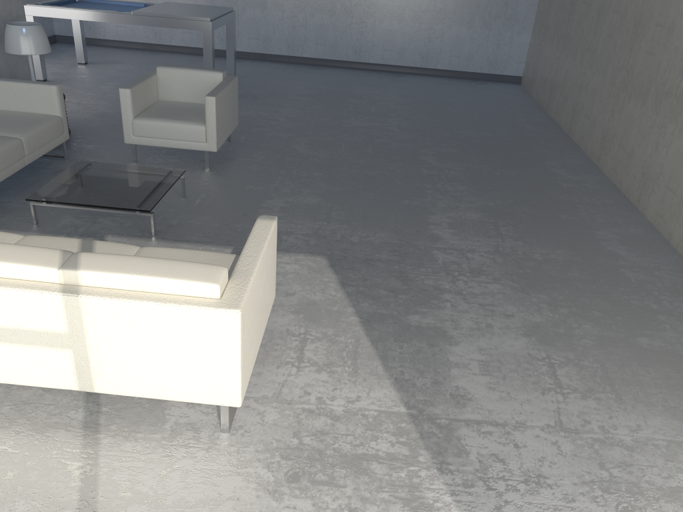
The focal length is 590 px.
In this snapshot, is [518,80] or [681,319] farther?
[518,80]

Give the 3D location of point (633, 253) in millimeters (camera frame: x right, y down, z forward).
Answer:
(1983, -16, 4010)

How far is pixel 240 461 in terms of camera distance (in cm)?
220

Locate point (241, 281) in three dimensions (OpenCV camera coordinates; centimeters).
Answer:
(-37, 9, 219)

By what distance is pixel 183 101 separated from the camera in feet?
16.9

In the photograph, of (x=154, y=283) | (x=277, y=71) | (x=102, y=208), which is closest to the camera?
(x=154, y=283)

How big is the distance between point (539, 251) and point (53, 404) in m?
2.99

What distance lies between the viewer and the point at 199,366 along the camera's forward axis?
7.03 feet

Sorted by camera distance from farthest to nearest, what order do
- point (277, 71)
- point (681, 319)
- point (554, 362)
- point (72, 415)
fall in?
1. point (277, 71)
2. point (681, 319)
3. point (554, 362)
4. point (72, 415)

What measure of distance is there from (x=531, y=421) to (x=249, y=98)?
5425 millimetres

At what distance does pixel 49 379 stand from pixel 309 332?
1.19m

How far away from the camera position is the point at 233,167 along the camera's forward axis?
4.88 meters

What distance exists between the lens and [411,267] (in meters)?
3.61

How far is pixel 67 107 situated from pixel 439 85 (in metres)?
4.87

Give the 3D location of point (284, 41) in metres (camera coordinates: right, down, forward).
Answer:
(-0.85, -3.18, 8.78)

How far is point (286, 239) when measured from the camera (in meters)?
3.82

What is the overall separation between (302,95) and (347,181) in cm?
285

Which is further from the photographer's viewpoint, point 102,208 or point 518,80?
point 518,80

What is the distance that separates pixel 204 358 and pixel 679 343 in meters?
2.47

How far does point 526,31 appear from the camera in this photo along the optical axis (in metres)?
8.49

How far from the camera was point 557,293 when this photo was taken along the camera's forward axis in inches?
136

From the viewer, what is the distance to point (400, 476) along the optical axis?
2192mm

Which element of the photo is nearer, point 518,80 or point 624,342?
point 624,342
